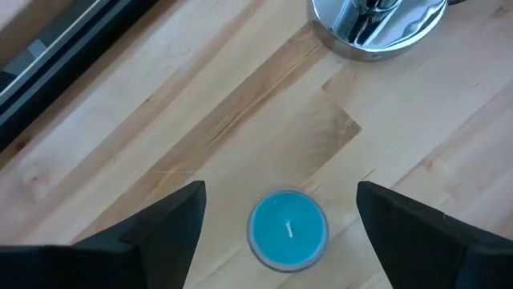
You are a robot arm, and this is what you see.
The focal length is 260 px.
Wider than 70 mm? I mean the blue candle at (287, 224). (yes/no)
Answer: no
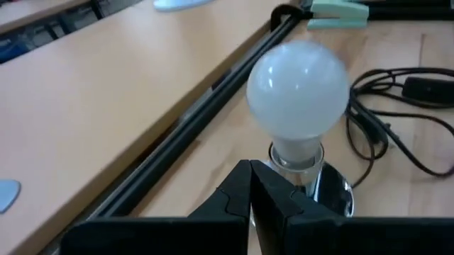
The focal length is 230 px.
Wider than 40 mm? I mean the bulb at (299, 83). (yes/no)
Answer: yes
